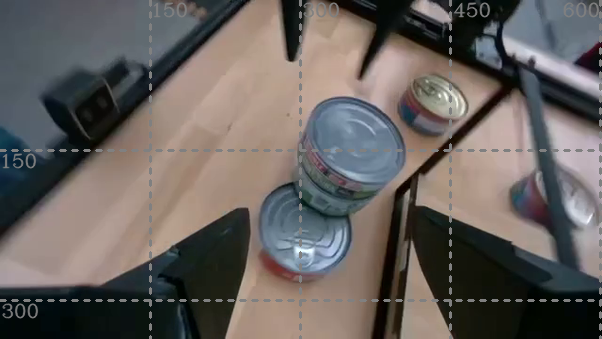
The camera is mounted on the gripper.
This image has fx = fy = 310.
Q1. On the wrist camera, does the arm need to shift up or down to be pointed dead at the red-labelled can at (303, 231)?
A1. down

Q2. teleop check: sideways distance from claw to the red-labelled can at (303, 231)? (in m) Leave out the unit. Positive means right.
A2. -0.010

